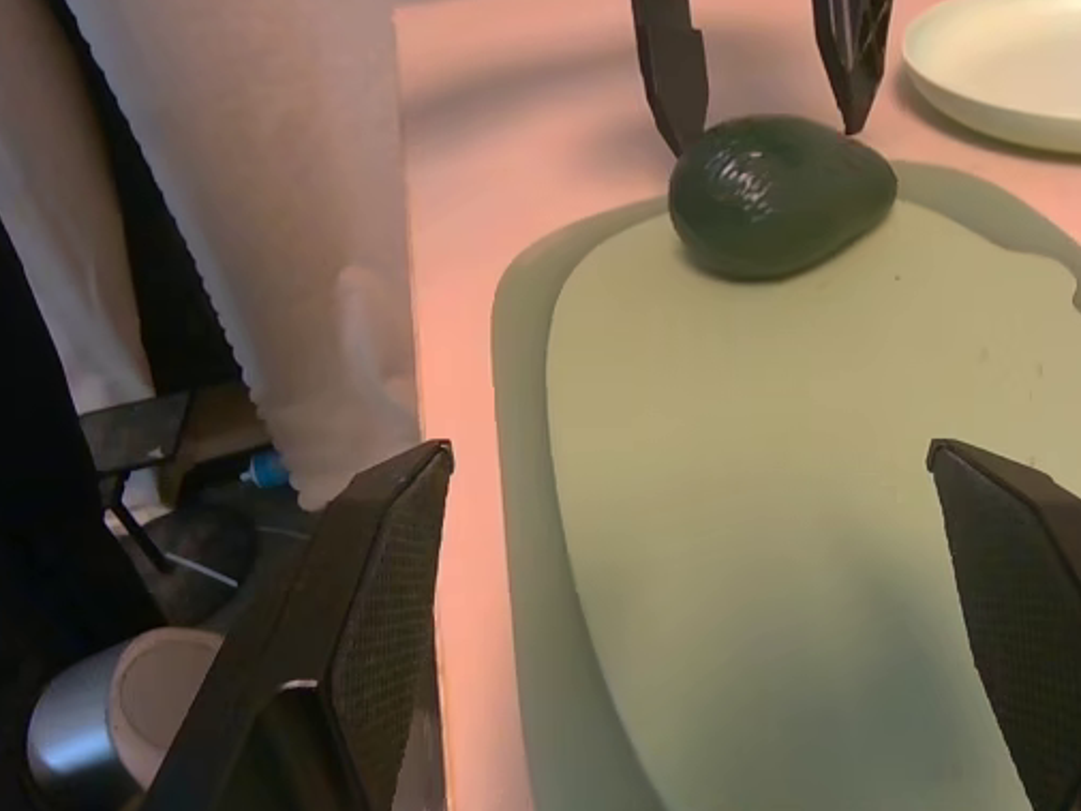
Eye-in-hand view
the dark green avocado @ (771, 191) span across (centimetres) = 5.7
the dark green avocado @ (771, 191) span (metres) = 0.085
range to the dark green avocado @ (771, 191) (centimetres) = 29.2
